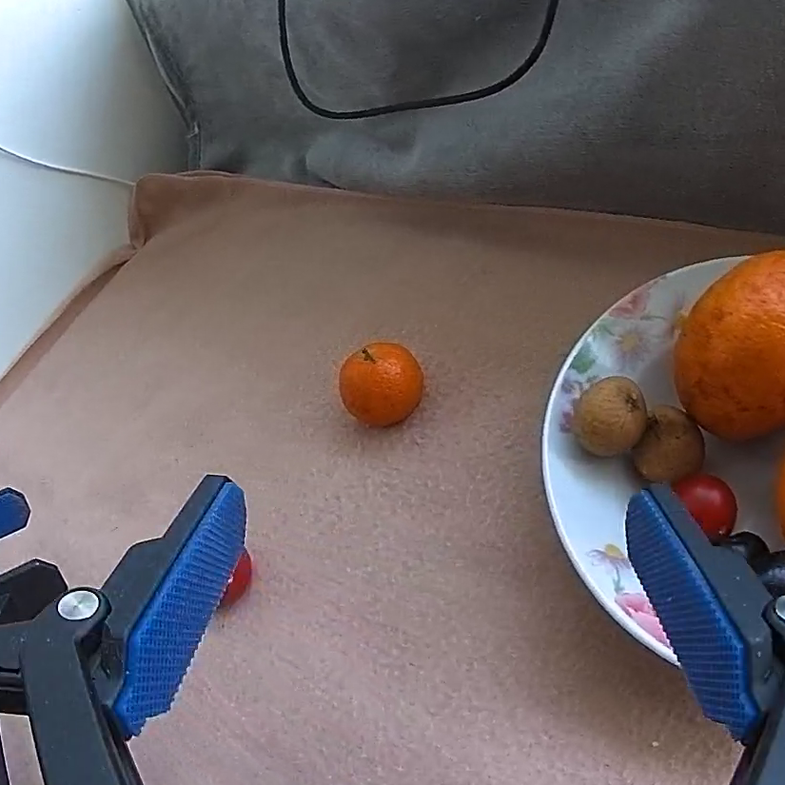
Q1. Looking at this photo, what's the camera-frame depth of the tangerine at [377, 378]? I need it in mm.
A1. 244 millimetres, roughly.

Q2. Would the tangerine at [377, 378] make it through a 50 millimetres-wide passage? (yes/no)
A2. yes

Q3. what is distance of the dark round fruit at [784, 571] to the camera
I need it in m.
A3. Roughly 0.135 metres.

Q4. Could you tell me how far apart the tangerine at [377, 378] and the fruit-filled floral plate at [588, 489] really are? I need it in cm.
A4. Straight line: 10.1 centimetres.

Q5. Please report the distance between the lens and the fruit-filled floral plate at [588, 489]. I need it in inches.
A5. The depth is 7.3 inches.

